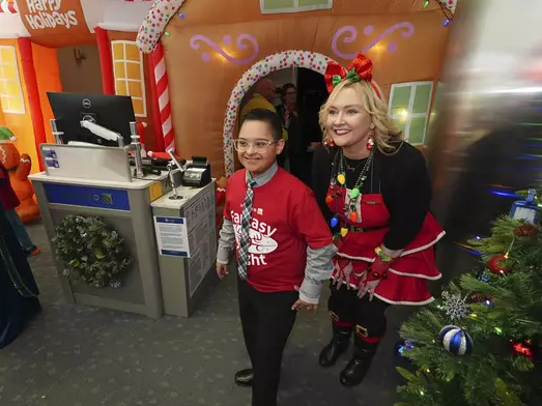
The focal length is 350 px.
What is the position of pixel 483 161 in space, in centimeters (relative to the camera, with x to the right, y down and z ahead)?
(119, -24, 203)

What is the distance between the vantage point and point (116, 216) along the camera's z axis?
7.62 ft

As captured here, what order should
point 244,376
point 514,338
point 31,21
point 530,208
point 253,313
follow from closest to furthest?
point 514,338, point 530,208, point 253,313, point 244,376, point 31,21

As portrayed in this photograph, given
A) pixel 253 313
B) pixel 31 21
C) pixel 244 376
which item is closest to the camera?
pixel 253 313

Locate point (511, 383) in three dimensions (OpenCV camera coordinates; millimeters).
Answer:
(639, 482, 966)

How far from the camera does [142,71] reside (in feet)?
12.1

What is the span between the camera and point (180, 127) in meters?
3.35

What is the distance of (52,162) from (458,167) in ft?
8.74

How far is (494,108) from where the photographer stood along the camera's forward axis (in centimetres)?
193

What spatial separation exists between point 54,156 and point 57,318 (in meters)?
1.22

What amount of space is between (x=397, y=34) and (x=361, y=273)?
2011mm

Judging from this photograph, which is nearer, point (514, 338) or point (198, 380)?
point (514, 338)

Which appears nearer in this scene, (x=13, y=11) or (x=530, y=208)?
(x=530, y=208)

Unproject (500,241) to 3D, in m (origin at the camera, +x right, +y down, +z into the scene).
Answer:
(0.78, 0.13, 1.23)

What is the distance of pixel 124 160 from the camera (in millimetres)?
2175

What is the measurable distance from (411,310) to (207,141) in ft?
7.41

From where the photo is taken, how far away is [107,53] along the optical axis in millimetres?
3676

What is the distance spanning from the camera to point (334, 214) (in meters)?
1.81

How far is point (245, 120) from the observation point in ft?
4.56

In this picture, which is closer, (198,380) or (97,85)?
(198,380)

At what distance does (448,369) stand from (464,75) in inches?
75.7

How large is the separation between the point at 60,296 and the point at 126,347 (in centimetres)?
95

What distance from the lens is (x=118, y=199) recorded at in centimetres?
227
